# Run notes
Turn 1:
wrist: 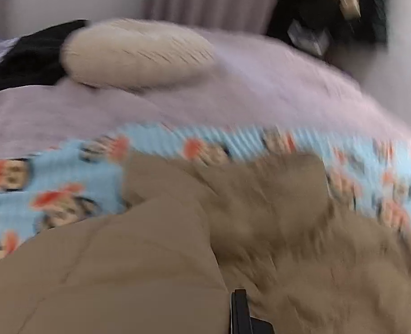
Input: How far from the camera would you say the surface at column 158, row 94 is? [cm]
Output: 56.0 centimeters
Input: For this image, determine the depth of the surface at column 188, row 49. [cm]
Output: 57.4 centimeters
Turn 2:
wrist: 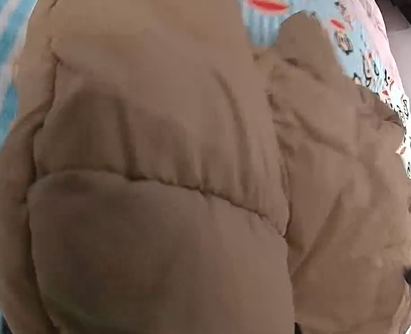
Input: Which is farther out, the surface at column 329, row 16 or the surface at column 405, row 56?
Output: the surface at column 405, row 56
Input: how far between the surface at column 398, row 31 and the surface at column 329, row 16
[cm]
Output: 169.8 centimeters
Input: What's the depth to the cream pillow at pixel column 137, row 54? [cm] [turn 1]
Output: 51.8 centimeters
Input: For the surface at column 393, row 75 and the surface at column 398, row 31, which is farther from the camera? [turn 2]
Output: the surface at column 398, row 31
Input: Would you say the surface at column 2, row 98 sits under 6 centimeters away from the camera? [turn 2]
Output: no
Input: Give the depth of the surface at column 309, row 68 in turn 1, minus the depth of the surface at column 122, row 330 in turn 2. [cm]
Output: 90.8 centimeters
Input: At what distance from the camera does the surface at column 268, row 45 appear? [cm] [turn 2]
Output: 25.4 centimeters
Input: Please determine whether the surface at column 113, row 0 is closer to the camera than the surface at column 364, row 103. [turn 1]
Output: no
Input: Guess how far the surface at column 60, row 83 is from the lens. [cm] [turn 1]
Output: 58.2 centimeters
